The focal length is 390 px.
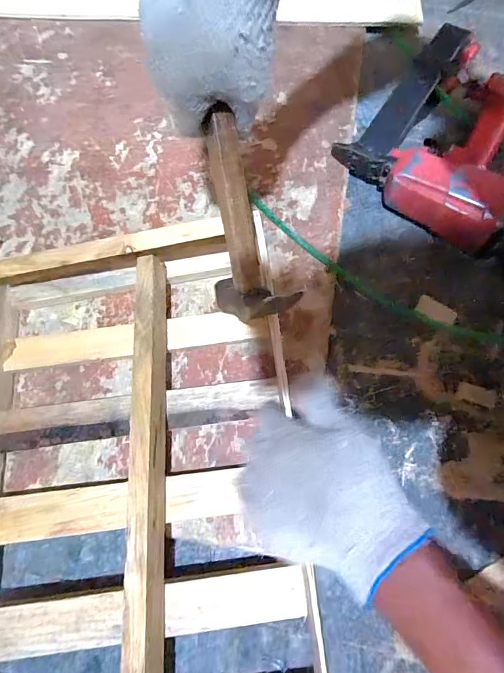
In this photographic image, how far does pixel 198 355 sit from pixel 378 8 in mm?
617

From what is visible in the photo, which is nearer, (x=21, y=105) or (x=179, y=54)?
(x=179, y=54)

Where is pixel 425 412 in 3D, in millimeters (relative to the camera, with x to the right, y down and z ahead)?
(192, 83, 425)

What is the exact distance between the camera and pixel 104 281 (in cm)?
45.2

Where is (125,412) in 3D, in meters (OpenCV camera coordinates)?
(-0.124, 0.075, 0.402)

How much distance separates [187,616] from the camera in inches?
13.68

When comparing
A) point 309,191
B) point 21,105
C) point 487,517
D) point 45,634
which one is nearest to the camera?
point 45,634

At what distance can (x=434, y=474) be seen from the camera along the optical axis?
402 mm

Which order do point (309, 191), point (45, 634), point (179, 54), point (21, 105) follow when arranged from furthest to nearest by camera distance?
point (21, 105), point (309, 191), point (45, 634), point (179, 54)

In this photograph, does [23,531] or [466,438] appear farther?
[466,438]

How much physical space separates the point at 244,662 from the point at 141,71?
0.729m

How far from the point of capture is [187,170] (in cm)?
51.8

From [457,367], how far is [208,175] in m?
0.391

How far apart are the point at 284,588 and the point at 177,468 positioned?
144mm

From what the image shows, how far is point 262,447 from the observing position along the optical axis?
303 mm

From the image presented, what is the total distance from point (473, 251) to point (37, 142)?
0.597m

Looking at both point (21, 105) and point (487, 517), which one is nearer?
point (487, 517)

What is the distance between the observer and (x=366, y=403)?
42.8cm

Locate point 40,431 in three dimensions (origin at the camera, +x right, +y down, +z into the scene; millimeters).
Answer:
(-206, 92, 403)

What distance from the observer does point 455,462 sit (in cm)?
40.7

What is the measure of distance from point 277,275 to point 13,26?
2.001 feet

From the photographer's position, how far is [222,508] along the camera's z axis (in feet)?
1.216

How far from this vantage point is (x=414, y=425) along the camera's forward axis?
42.0 cm
